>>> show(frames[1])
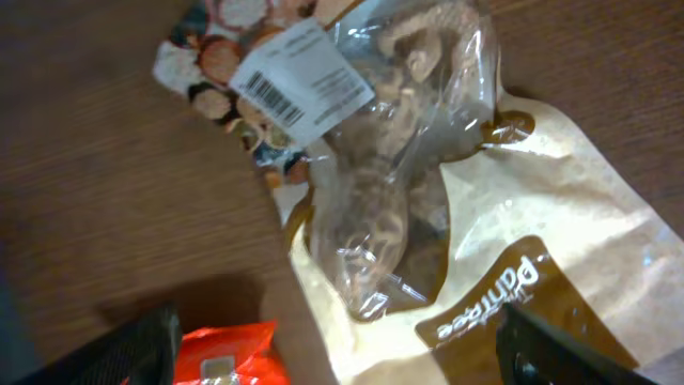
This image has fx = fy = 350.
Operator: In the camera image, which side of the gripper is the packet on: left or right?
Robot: right
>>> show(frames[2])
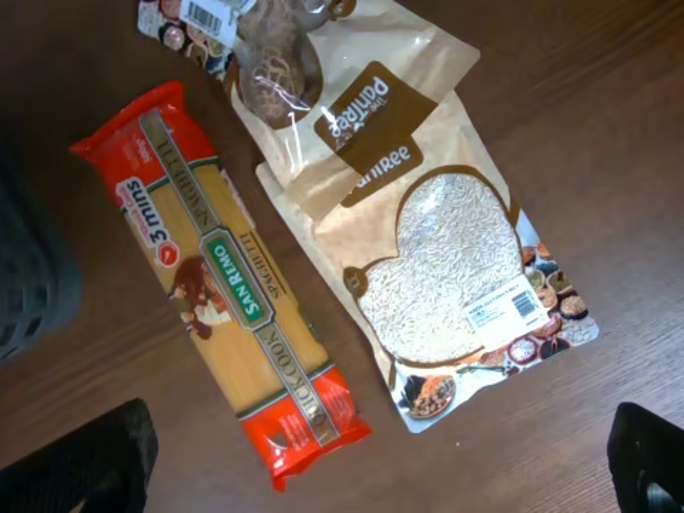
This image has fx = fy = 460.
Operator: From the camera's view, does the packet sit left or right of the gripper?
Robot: left
